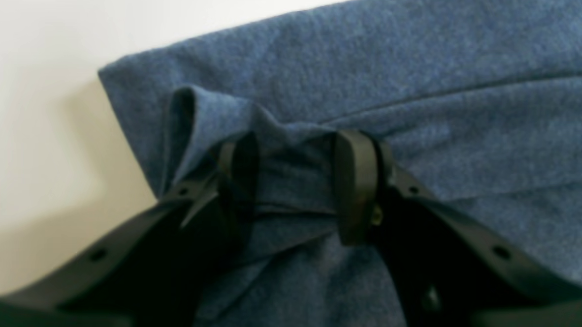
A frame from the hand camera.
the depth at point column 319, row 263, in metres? 0.113
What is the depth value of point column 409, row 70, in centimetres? 11.1
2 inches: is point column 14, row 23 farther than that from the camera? yes
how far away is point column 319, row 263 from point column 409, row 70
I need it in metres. 0.091
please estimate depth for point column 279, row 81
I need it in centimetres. 11.1
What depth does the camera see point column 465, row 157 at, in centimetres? 11.2
